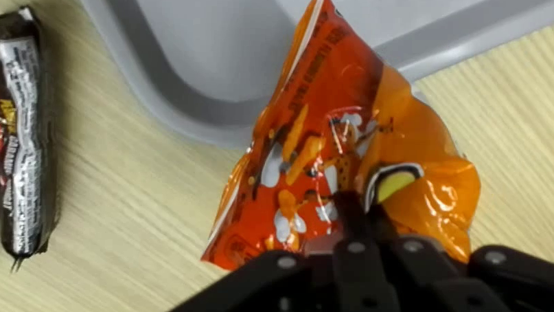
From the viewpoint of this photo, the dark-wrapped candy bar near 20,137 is 9.5 in away.
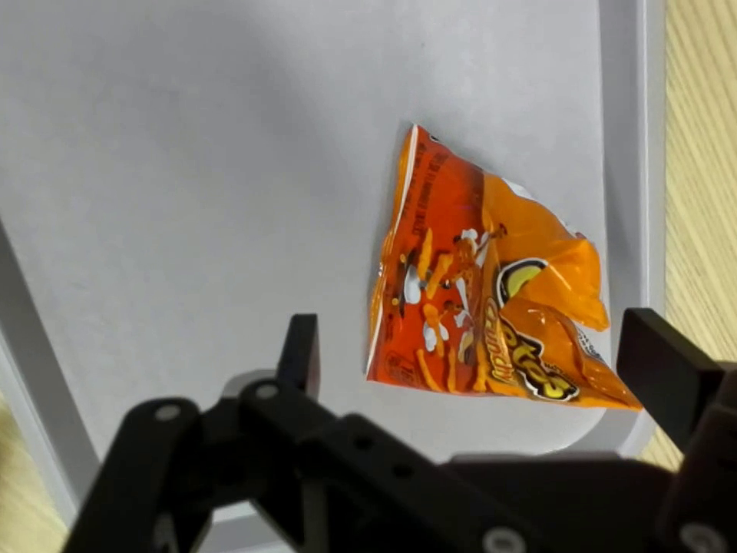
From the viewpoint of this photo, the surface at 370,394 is 11.2 in away.
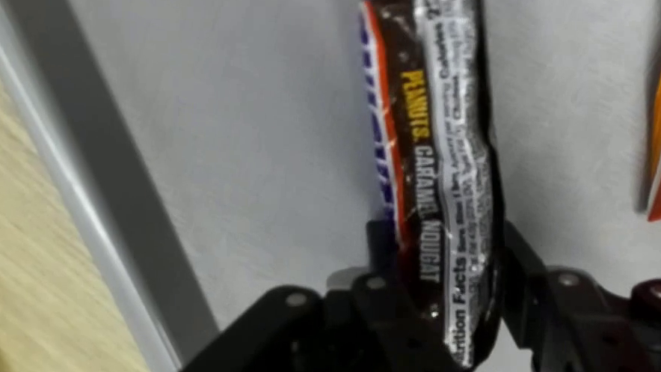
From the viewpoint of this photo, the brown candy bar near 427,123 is 5.2 in away.
